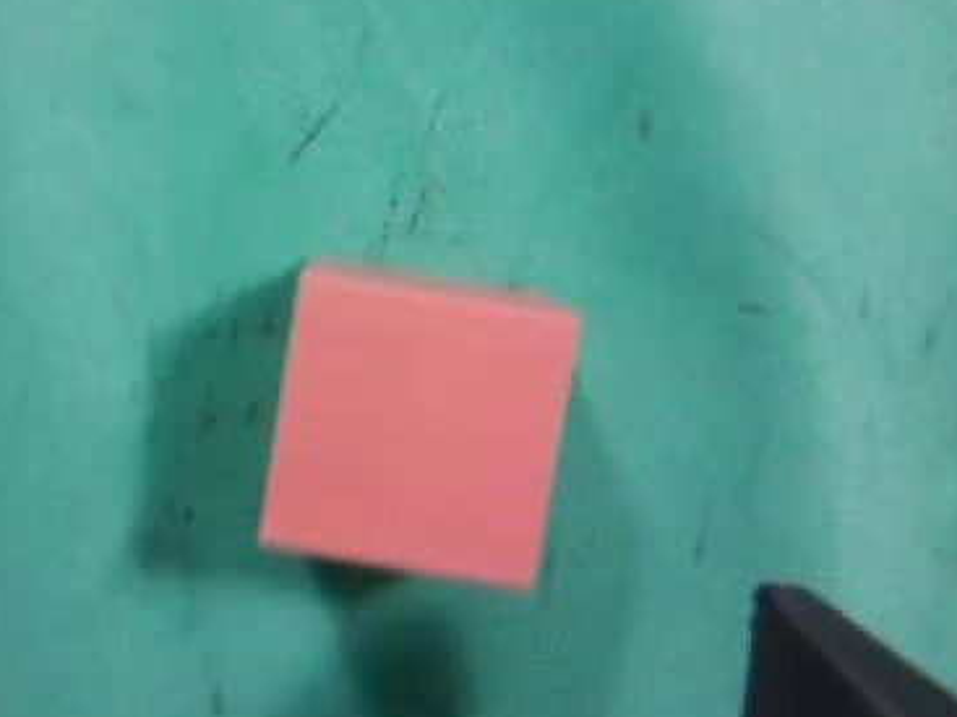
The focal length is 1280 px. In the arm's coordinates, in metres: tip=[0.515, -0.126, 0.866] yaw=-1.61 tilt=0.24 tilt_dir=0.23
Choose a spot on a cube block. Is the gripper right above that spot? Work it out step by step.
Cube block: at (423, 418)
Going straight down, the gripper lands at: (322, 510)
Error right in the picture ≈ 0.011 m
Error up in the picture ≈ 0.010 m
Picture right, in the arm's axes = (cos(yaw), sin(yaw)) = (cos(-1.61), sin(-1.61)) = (-0.039, -0.999)
Picture up, in the arm's axes = (-sin(yaw), cos(yaw)) = (0.999, -0.039)
Move = error right × picture right + error up × picture up = 0.011 × (-0.039, -0.999) + 0.010 × (0.999, -0.039) = (0.010, -0.011) m
Target = tip + move = (0.515, -0.126) + (0.010, -0.011) = (0.525, -0.137) m
Length of the move = √(0.010² + (-0.011)²) = 0.015 m
Lined up (within 0.02 m)? 0.015 < 0.02, so yes
